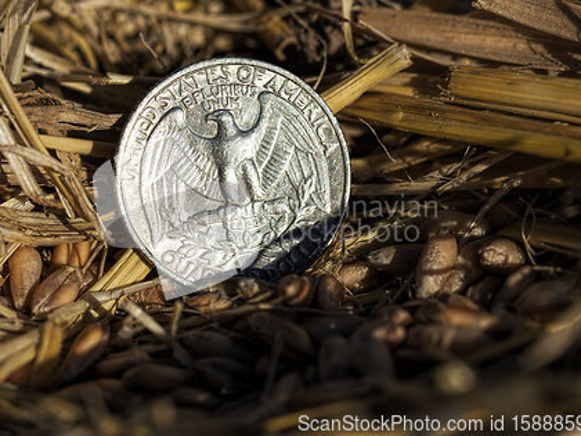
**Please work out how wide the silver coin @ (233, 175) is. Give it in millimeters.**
24 millimeters

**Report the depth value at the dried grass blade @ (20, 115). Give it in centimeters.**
8.1 centimeters

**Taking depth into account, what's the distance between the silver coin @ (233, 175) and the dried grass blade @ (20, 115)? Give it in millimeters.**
23 millimeters

